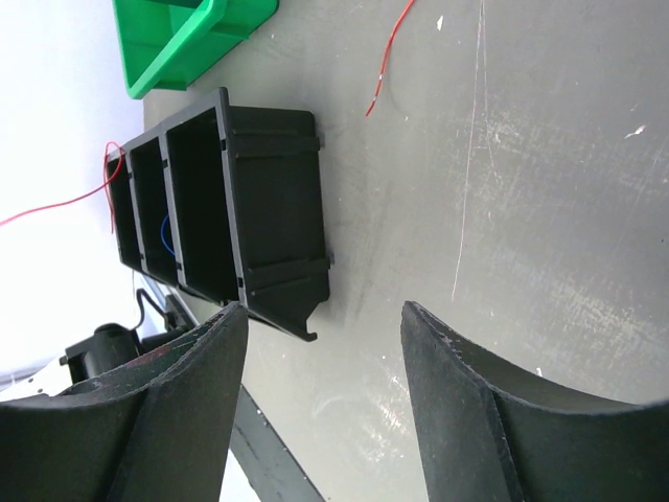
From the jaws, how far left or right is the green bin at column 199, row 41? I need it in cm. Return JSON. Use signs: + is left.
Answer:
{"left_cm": 10.8}
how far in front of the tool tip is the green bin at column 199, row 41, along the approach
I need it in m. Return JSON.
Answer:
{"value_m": 0.273}
